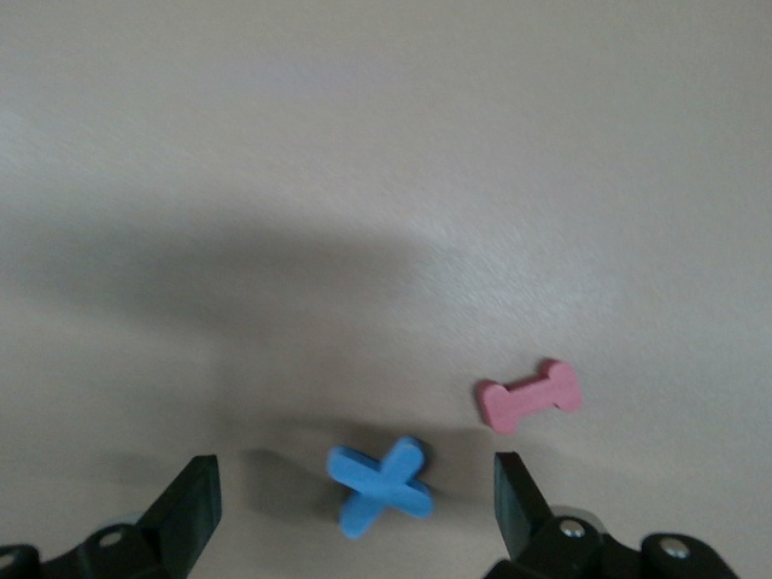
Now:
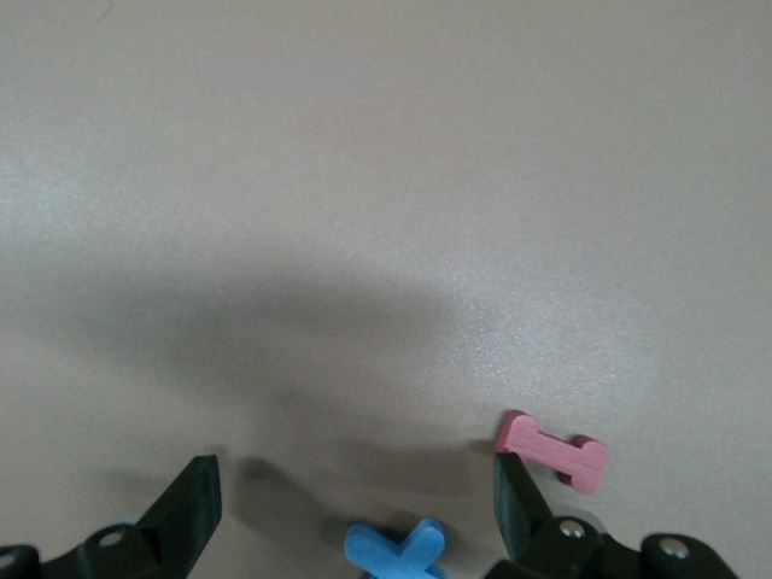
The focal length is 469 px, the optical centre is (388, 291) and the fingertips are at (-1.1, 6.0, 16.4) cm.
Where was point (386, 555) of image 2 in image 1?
[368, 472]
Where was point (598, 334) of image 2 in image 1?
[565, 257]
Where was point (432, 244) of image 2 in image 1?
[403, 173]
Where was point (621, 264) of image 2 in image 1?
[588, 187]
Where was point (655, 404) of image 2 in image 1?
[617, 322]
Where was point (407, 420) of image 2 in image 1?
[385, 349]
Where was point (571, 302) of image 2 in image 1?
[539, 226]
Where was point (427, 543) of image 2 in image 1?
[406, 458]
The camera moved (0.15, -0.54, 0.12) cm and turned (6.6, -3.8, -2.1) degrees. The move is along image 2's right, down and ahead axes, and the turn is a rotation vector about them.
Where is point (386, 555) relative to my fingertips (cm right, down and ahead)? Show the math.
In image 1: (368, 472)
Lens distortion: small, but the parallax is too slight for a reliable depth
Depth by eye ≈ 14.5 cm
Right of the camera = (x - centre x) * depth / focal length = (386 - 388) * 14.5 / 469 = -0.1 cm
Down from the camera = (y - centre y) * depth / focal length = (555 - 291) * 14.5 / 469 = 8.2 cm
Offset = (right, down, depth) - fingertips = (-0.1, 8.2, 14.5) - (-1.1, 6.0, 16.4) = (1.0, 2.2, -1.9) cm
Between the fingers? no
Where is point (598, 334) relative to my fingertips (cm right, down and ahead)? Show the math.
In image 1: (565, 257)
Lens distortion: small
With the camera's turn undone = (565, 257) rotated by (-6.6, 3.8, 2.1) degrees = (602, 318)
Parallax in y = 318 - 334 = -16 px
Pixels from centre = 318 - 291 = 27 px
Depth = (focal length * move down - pixels from centre * move ahead) / parallax = (469 * (-0.54) - 27 * 0.12) / (-16) = (-253.26 - 3.24) / (-16) = -256.5 / (-16) = 16.0 cm
Right of the camera = (x - centre x) * depth / focal length = (598 - 388) * 16.0 / 469 = 7.2 cm
Down from the camera = (y - centre y) * depth / focal length = (334 - 291) * 16.0 / 469 = 1.5 cm
Offset = (right, down, depth) - fingertips = (7.2, 1.5, 16.0) - (-1.1, 6.0, 16.4) = (8.3, -4.5, -0.4) cm
Between the fingers? no
